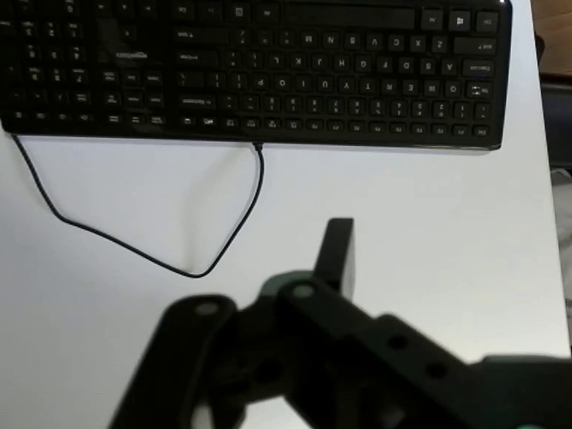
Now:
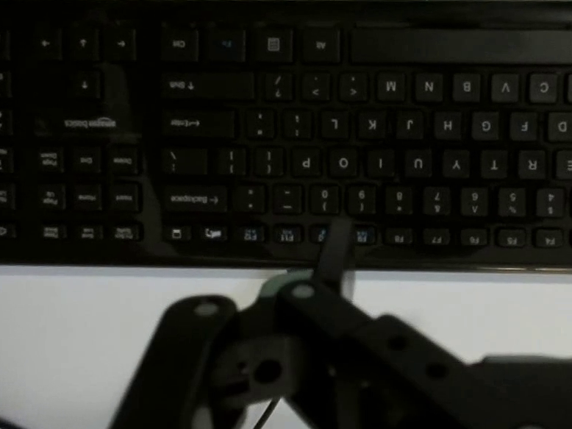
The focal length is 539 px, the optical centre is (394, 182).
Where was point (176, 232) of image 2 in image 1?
[187, 120]
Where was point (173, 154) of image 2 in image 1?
[183, 75]
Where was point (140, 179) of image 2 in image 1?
[164, 89]
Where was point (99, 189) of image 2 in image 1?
[140, 94]
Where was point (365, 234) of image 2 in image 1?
[295, 123]
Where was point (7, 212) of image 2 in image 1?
[87, 106]
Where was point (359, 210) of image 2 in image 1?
[292, 109]
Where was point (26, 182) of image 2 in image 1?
[96, 90]
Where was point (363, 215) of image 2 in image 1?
[294, 112]
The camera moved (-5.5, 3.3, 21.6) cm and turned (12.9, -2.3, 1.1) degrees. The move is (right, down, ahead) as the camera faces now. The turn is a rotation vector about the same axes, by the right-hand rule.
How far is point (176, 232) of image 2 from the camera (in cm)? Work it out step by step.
In image 1: (187, 120)
Lens distortion: small
Corrected for the turn = (187, 120) rotated by (-12.9, 2.3, -1.1) degrees = (211, 246)
Disparity in x = 211 - 176 = 35 px
Pixels from centre = 211 - 394 = -183 px
Depth = (focal length · move right - pixels from centre · move ahead) / disparity = (539 · (-5.5) - (-183) · 21.6) / 35 = (-2964.5 - (-3952.8)) / 35 = 988.3 / 35 = 28.2 cm
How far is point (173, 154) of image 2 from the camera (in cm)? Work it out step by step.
In image 1: (183, 75)
Lens distortion: small
Corrected for the turn = (183, 75) rotated by (-12.9, 2.3, -1.1) degrees = (210, 202)
Disparity in y = 202 - 154 = 48 px
Pixels from centre = 202 - 182 = 20 px
Depth = (focal length · move down - pixels from centre · move ahead) / disparity = (539 · 3.3 - 20 · 21.6) / 48 = (1778.7 - 432) / 48 = 1346.7 / 48 = 28.1 cm
